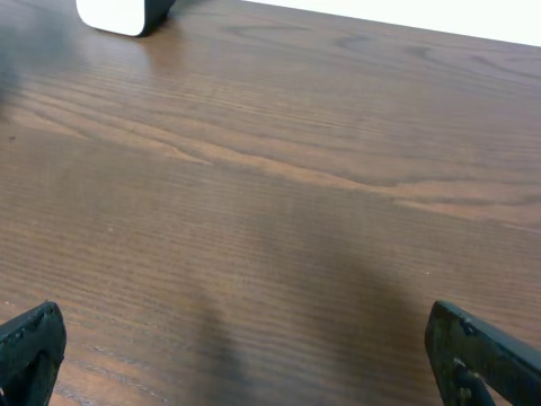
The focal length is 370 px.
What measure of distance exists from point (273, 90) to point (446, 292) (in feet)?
0.776

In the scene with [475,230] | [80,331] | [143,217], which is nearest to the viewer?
[80,331]

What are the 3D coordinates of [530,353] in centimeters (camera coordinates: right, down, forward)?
(4.8, 2.8, 7.1)

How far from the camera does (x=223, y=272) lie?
0.219 meters

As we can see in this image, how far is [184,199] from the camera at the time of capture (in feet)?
0.835

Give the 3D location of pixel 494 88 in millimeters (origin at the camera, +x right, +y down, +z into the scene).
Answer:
(240, -123, 413)

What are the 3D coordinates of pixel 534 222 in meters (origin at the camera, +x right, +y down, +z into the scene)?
(0.190, 0.014, 0.279)

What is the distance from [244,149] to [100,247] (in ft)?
0.443

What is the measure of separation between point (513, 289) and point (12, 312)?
0.293 metres

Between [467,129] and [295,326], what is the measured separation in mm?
262

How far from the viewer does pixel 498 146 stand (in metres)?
0.339

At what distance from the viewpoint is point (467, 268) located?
244mm

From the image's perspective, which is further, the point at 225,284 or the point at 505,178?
the point at 505,178

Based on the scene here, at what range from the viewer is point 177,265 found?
21.9 cm

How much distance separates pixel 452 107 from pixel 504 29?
21.8cm

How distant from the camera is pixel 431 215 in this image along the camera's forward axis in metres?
0.271

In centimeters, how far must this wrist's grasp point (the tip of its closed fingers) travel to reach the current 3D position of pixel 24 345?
4.9

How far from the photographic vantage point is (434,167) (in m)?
0.310

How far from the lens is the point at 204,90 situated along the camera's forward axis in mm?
351

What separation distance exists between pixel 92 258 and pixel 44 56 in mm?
276

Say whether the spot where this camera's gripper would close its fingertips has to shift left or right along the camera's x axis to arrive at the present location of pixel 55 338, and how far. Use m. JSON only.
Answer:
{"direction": "left", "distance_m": 0.046}

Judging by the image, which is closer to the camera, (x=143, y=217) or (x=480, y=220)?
(x=143, y=217)

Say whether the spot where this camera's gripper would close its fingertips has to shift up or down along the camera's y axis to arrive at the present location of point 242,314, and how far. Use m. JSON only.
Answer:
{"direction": "down", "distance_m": 0.027}

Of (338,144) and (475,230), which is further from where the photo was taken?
(338,144)

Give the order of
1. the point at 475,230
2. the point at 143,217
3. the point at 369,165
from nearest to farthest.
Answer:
the point at 143,217 < the point at 475,230 < the point at 369,165

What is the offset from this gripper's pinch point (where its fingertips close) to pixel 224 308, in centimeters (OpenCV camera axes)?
(-1.7, 2.5, 11.0)

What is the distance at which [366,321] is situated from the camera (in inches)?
8.27
